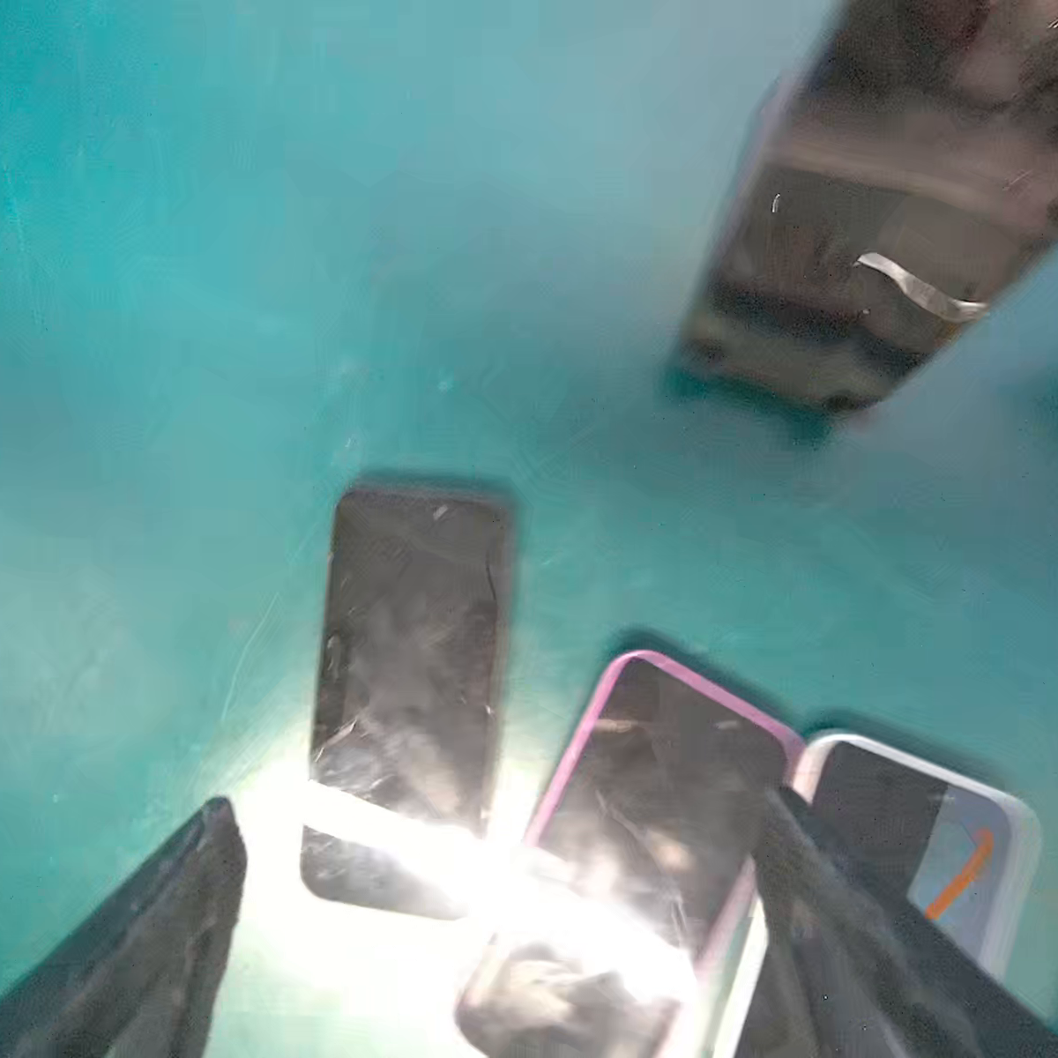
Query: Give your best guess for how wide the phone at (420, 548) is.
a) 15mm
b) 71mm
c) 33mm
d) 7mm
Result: b) 71mm
